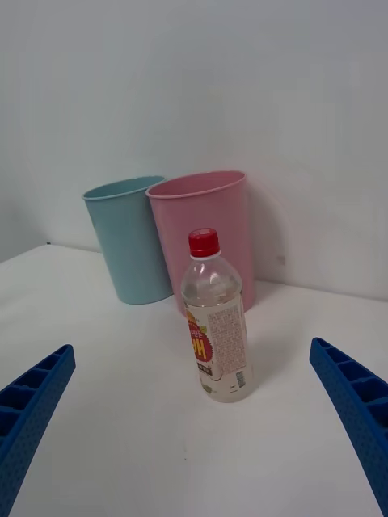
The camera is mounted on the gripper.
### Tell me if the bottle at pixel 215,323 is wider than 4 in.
no

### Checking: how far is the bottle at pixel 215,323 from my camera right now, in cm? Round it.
34

